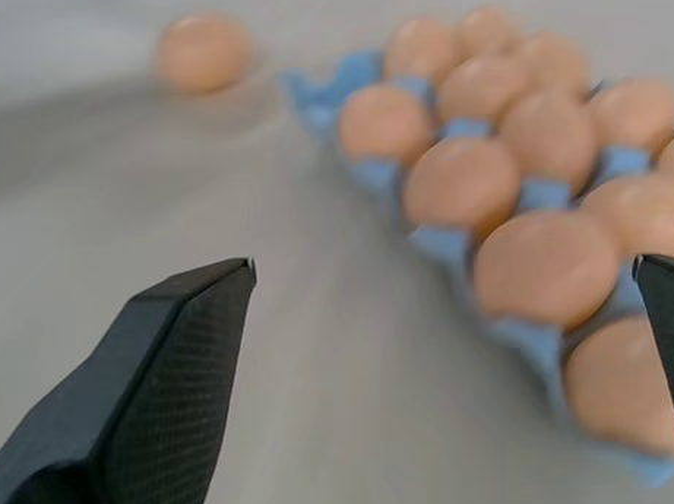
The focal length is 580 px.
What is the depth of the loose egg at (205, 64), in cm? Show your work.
True size ≈ 4.3 cm
Edges: (205, 13), (205, 95)
Size in the image = 95 − 13 = 82 px
Depth = focal length × true size ÷ size in the image = 580 × 4.3 ÷ 82 = 30.4 cm
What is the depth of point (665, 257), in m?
0.099
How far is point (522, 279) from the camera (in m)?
0.176
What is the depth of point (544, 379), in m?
0.195
